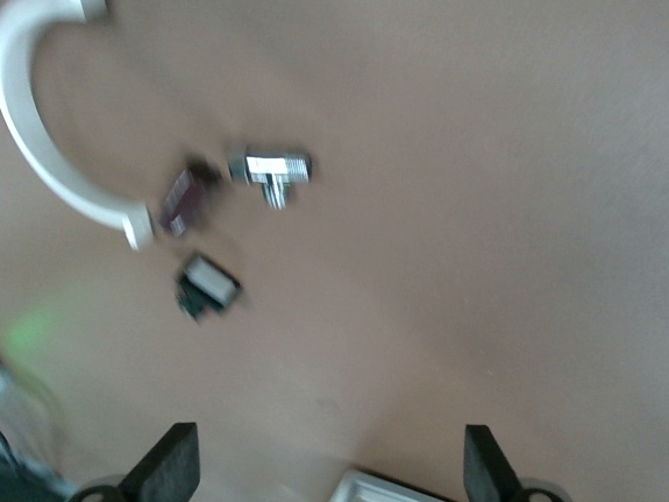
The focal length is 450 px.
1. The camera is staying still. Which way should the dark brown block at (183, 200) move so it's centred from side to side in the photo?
Right.
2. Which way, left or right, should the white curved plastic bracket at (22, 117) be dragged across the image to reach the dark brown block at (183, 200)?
Right.
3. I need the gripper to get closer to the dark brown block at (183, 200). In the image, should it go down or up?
Up.
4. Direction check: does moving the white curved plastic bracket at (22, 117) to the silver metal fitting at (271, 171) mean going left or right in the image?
Right.
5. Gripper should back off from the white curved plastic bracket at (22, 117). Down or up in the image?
Down.
